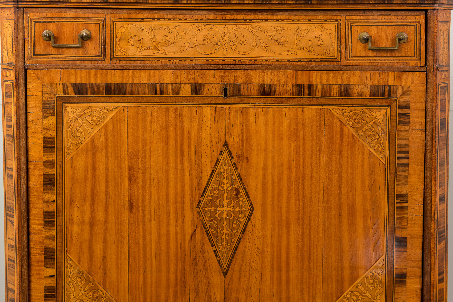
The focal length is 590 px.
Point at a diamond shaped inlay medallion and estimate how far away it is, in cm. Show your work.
Position in the image: (224, 208)
Edge pixels: (224, 275), (225, 141)
Size in pixels = √((225 − 224)² + (275 − 141)²) = 134 px
Actual size ≈ 28.7 cm
Distance = focal length × actual size / size in pixels = 590 × 28.7 / 134 = 126.4 cm
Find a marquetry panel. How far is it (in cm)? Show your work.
Position in the image: (226, 40)
Edge pixels: (112, 38), (338, 40)
Size in pixels = √((338 − 112)² + (40 − 38)²) = 226 px
Actual size ≈ 47.0 cm
Distance = focal length × actual size / size in pixels = 590 × 47.0 / 226 = 122.7 cm
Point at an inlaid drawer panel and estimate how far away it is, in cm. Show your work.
Position in the image: (223, 38)
Edge pixels: (25, 35), (422, 38)
Size in pixels = √((422 − 25)² + (38 − 35)²) = 397 px
Actual size ≈ 82.3 cm
Distance = focal length × actual size / size in pixels = 590 × 82.3 / 397 = 122.3 cm
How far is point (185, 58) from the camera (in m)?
1.235
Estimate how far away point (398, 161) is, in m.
1.255
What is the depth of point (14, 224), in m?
1.261
